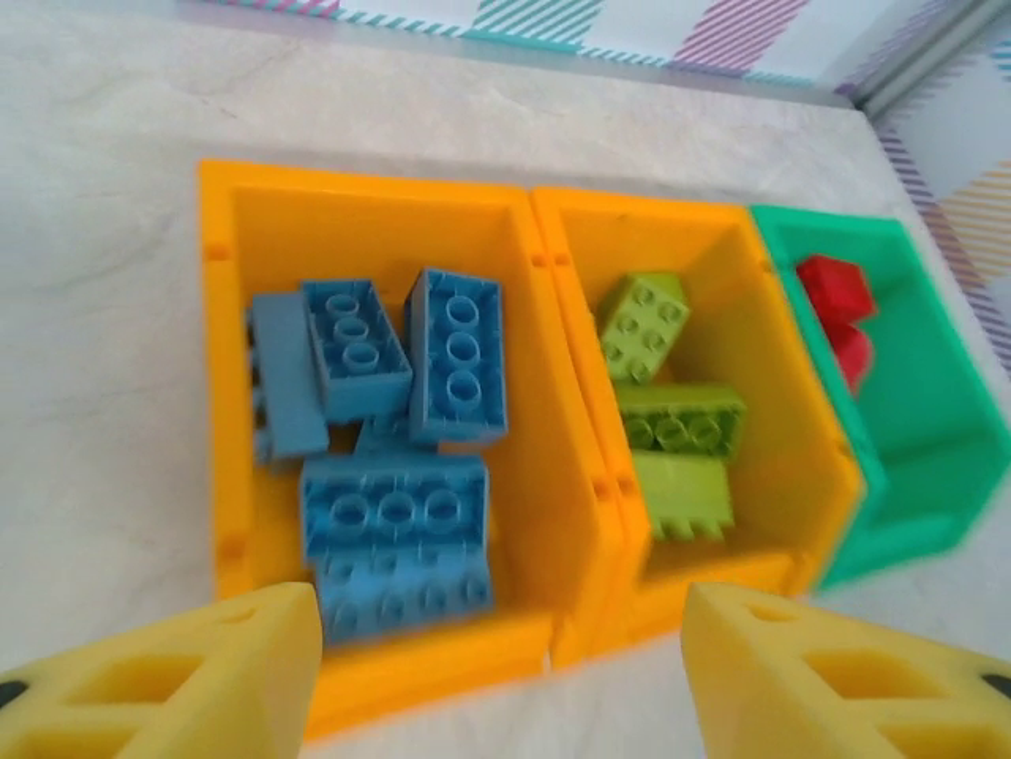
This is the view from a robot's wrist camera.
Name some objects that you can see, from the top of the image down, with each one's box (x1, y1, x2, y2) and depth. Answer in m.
1. orange plastic bin: [201, 163, 627, 735]; 0.219 m
2. orange plastic bin: [532, 188, 863, 651]; 0.270 m
3. green plastic bin: [752, 207, 1011, 588]; 0.335 m
4. red toy brick: [796, 255, 877, 324]; 0.331 m
5. blue toy brick: [409, 269, 507, 443]; 0.231 m
6. green toy brick: [599, 274, 690, 384]; 0.299 m
7. blue toy brick: [302, 280, 412, 424]; 0.223 m
8. blue toy brick: [250, 293, 329, 463]; 0.219 m
9. red toy brick: [823, 324, 874, 394]; 0.317 m
10. green toy brick: [616, 384, 746, 459]; 0.283 m
11. blue toy brick: [354, 416, 436, 455]; 0.236 m
12. green toy brick: [632, 451, 733, 541]; 0.270 m
13. blue toy brick: [300, 452, 488, 565]; 0.215 m
14. blue toy brick: [314, 547, 493, 645]; 0.219 m

